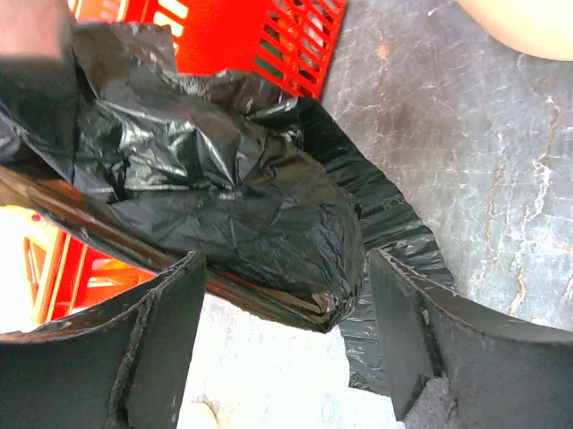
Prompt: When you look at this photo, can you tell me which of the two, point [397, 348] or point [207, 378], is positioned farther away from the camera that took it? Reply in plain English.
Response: Point [207, 378] is the more distant one.

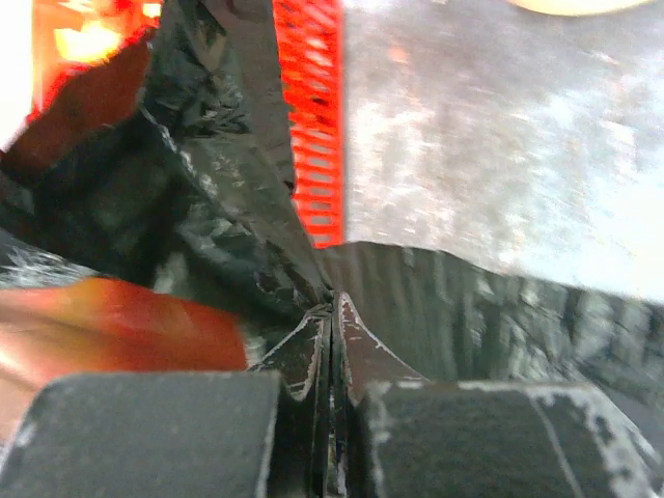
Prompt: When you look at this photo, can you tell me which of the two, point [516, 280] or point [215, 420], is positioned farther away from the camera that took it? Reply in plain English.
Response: Point [516, 280] is the more distant one.

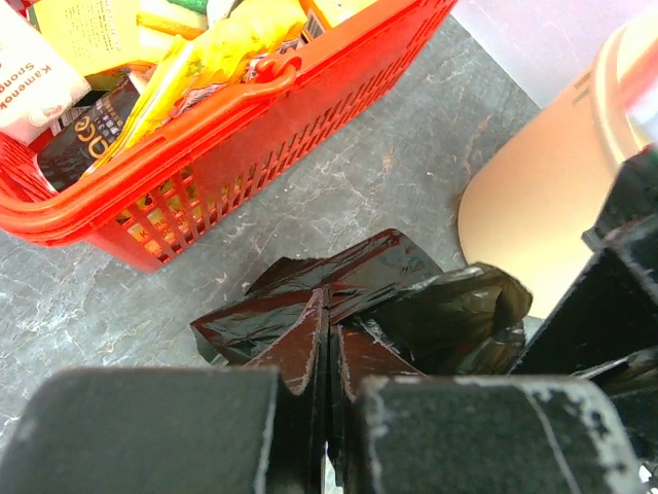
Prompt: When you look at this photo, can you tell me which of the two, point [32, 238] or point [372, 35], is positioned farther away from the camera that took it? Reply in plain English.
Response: Point [372, 35] is the more distant one.

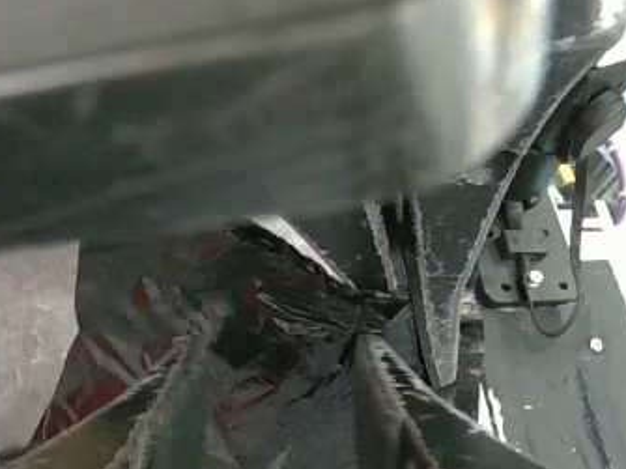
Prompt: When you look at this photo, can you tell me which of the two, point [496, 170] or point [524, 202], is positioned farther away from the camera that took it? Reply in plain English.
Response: Point [524, 202] is the more distant one.

